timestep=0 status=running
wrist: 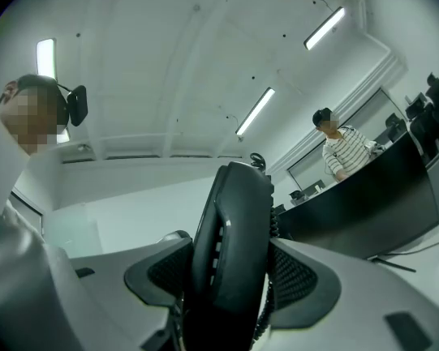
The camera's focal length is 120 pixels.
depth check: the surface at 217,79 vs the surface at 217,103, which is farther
surface at 217,103

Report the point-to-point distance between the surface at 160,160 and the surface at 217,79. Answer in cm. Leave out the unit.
217

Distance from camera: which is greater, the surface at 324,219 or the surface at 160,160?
surface at 160,160

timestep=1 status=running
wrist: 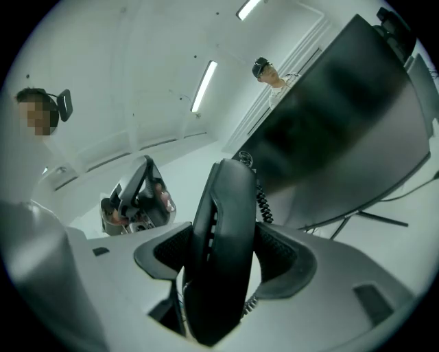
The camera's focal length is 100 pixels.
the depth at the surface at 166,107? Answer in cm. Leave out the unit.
218

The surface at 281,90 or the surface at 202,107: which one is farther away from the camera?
surface at 202,107

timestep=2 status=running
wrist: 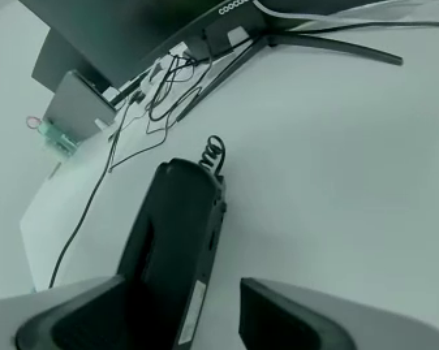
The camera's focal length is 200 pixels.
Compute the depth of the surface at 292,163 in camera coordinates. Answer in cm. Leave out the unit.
18

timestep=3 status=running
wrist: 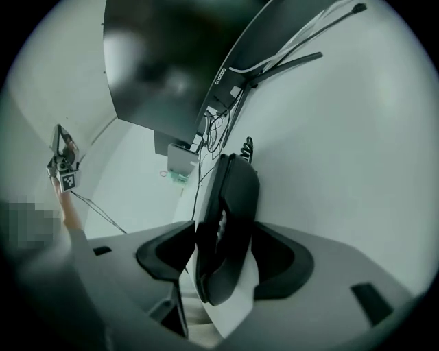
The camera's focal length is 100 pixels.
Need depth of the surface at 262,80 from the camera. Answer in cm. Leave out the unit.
23

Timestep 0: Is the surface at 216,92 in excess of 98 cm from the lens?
Yep

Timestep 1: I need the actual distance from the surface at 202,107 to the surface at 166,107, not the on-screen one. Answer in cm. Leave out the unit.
127

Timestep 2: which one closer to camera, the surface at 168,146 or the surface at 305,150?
surface at 305,150

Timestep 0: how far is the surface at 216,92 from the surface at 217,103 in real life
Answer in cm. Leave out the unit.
28

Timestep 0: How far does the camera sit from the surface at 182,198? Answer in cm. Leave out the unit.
247

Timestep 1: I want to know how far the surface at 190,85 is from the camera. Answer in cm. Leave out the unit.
210

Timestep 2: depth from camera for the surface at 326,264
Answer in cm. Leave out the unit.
12

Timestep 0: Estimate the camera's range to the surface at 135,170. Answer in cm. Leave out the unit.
241

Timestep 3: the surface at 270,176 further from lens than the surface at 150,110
Nope

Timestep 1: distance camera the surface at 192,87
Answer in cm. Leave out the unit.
218

